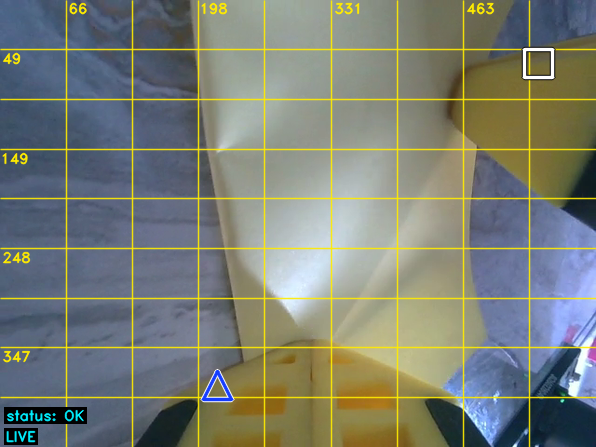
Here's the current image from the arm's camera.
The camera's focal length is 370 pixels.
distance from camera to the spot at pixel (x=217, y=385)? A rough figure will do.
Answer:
I'd say 0.07 m.
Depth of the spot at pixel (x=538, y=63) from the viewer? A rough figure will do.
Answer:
Close to 0.08 m.
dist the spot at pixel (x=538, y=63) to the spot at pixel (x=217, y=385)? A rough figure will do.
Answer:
Estimated: 0.10 m.
